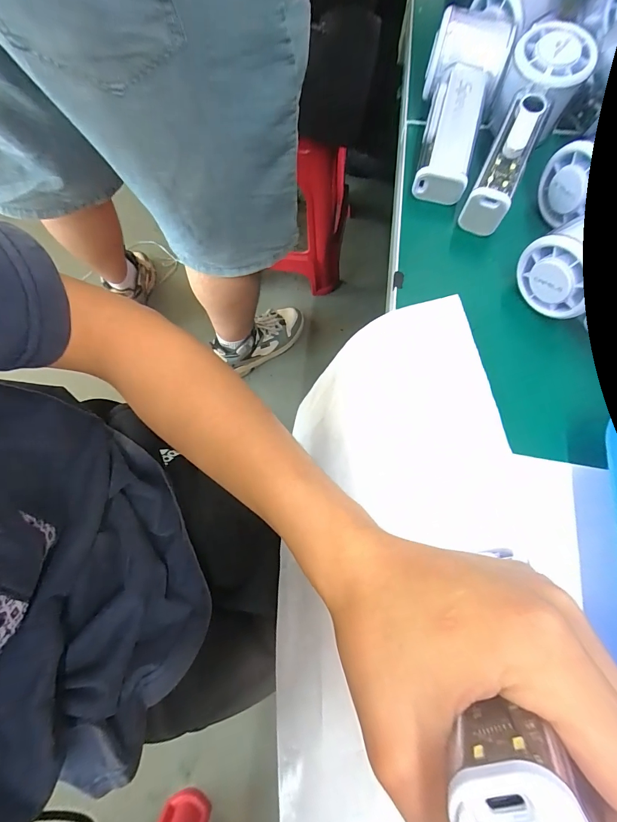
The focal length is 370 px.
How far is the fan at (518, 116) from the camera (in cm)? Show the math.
Edge pixels: (577, 24), (457, 223)
Real size ≈ 18.3 cm
Apparent size = √((577 - 457)² + (223 - 24)²) = 232 px
Depth = focal length · real size / apparent size = 370 · 18.3 / 232 = 29.2 cm
